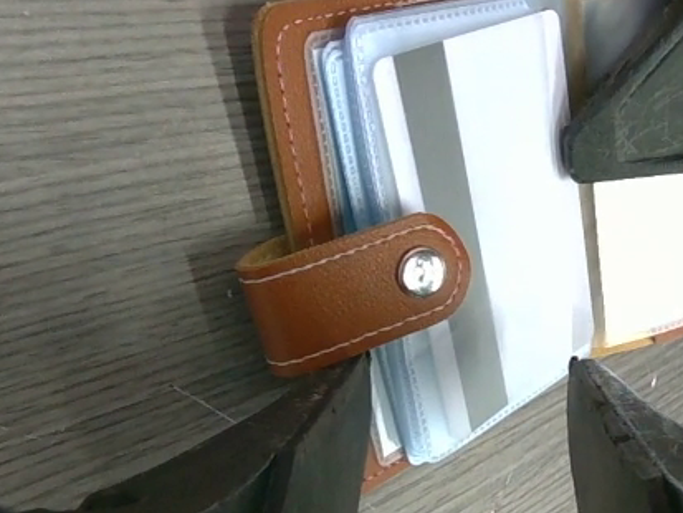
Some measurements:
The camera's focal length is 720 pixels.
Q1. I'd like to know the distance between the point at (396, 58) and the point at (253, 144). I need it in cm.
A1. approx. 3.0 cm

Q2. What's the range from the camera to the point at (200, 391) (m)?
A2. approx. 0.138 m

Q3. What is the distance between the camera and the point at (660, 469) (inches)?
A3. approx. 3.1 in

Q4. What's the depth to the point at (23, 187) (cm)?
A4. approx. 11.7 cm

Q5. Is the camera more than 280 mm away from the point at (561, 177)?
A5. no

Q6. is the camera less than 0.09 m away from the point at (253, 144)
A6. no

